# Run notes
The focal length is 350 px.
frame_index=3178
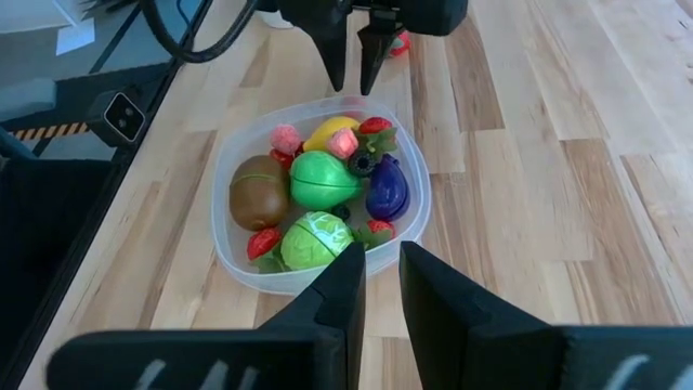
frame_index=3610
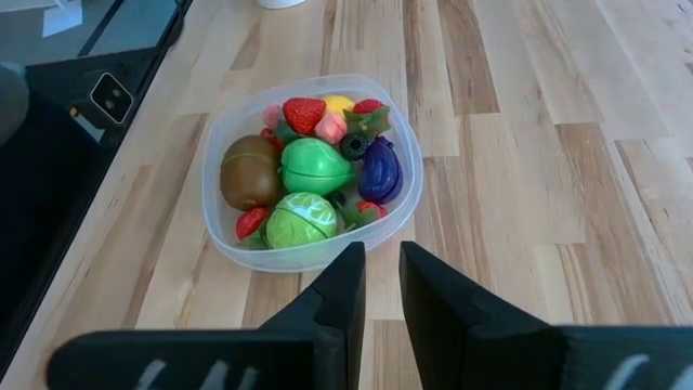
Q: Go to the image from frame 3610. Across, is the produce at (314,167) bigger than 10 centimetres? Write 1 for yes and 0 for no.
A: 0
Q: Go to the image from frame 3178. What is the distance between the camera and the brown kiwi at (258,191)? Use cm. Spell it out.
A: Twenty-nine centimetres
